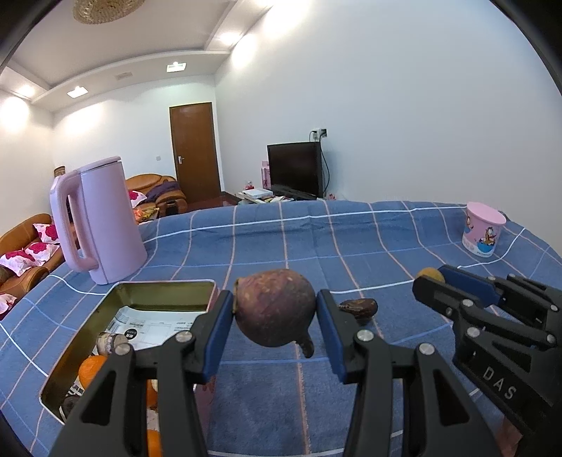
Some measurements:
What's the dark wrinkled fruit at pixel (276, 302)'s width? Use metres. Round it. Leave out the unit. 0.04
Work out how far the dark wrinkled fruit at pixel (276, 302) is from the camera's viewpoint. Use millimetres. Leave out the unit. 104
